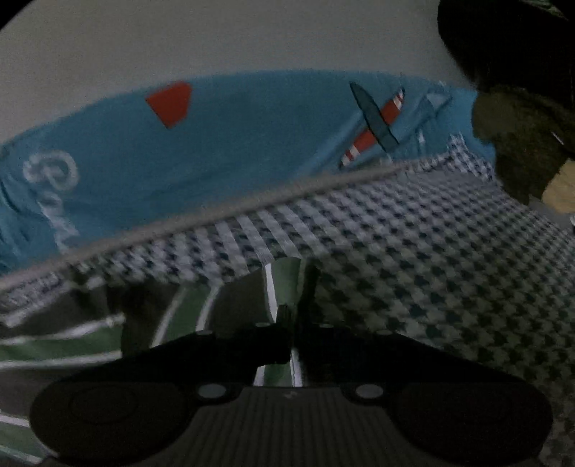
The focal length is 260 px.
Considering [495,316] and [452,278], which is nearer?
[495,316]

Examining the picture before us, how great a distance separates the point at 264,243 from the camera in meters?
0.261

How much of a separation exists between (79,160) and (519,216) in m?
0.593

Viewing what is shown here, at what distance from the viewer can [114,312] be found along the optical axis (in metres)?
0.181

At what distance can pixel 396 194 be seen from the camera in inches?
13.12

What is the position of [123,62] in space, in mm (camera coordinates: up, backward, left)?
(266, -257, 236)

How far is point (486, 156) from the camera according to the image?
0.386 meters

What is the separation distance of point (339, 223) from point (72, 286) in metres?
0.284

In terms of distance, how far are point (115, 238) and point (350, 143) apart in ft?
1.133

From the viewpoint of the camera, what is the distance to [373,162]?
395mm

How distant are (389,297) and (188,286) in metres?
0.166

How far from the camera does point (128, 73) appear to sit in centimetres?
26.9

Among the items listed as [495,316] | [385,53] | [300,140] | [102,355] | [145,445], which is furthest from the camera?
[385,53]

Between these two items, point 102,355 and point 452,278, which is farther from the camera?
point 452,278

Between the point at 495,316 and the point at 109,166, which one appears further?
the point at 109,166

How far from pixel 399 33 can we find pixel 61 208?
0.687 m

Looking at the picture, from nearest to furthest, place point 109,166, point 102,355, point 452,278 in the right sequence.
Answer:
1. point 102,355
2. point 452,278
3. point 109,166

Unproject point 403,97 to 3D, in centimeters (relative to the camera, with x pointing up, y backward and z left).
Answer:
(26.7, -38.8, -20.2)

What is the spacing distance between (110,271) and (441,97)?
2.005ft

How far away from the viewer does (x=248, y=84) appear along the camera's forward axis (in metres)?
0.295

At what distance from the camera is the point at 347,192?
1.105ft

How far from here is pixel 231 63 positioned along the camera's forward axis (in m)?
0.328

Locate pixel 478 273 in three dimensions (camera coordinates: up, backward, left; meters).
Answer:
(-0.024, -0.213, -0.184)
